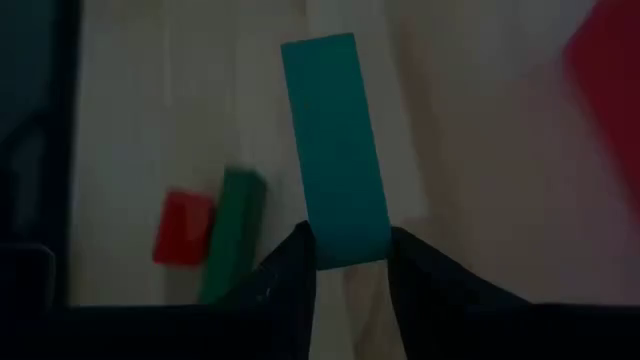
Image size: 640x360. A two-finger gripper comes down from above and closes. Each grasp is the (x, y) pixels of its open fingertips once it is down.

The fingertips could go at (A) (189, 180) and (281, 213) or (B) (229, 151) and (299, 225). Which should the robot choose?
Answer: A

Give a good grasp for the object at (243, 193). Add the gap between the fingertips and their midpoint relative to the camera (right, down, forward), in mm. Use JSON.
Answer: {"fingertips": [[160, 205], [289, 242]], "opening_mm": 70, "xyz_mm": [-50, 20, 161]}

